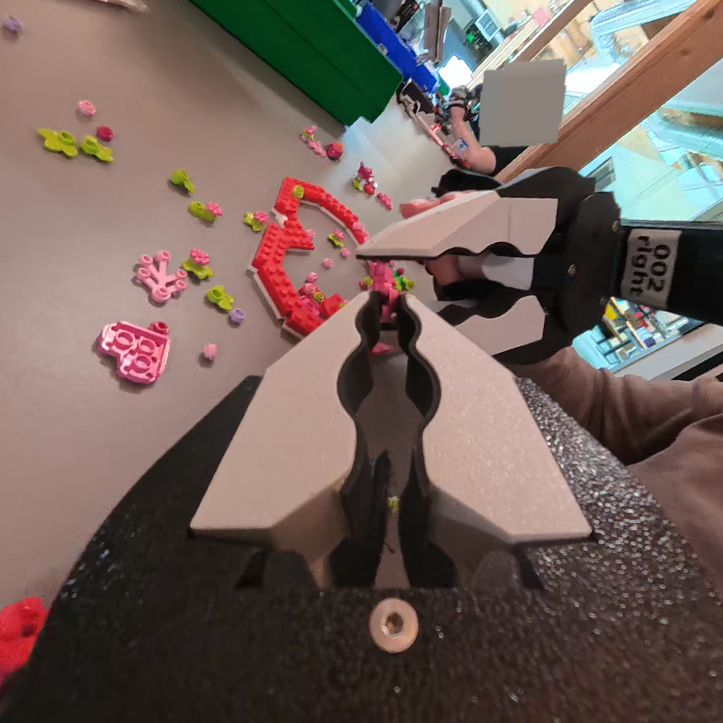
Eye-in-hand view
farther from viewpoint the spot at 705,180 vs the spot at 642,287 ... the spot at 705,180
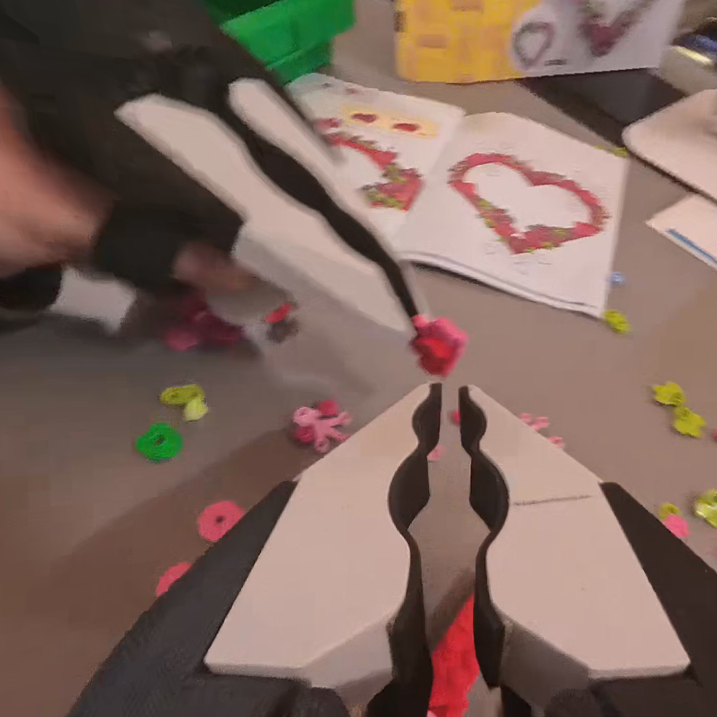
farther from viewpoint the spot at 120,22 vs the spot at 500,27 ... the spot at 500,27
